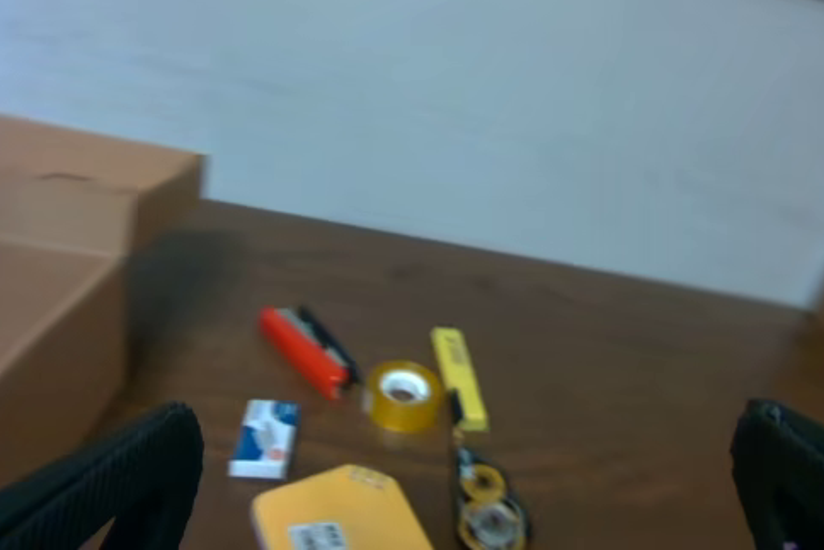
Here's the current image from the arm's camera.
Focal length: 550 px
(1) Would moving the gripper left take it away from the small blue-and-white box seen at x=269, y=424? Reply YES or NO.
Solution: NO
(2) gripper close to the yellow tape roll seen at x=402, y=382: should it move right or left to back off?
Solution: right
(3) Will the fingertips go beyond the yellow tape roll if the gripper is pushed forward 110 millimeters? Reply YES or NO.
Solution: NO
